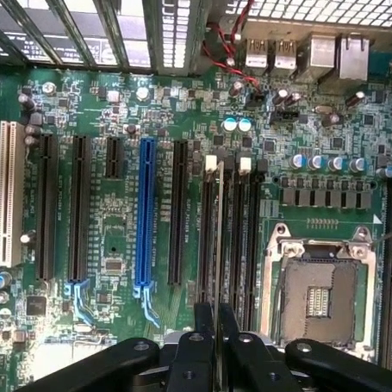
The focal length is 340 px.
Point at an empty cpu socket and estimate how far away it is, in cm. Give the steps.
Position in the image: (317, 297)
Endpoints: (263, 284), (374, 288)
Apparent size = √((374 − 263)² + (288 − 284)²) = 111 px
Real size ≈ 7.6 cm
Distance from the camera = focal length × real size / apparent size = 340 × 7.6 / 111 = 23.3 cm
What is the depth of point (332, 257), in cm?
22.3
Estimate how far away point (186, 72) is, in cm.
21.1
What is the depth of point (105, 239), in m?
0.215
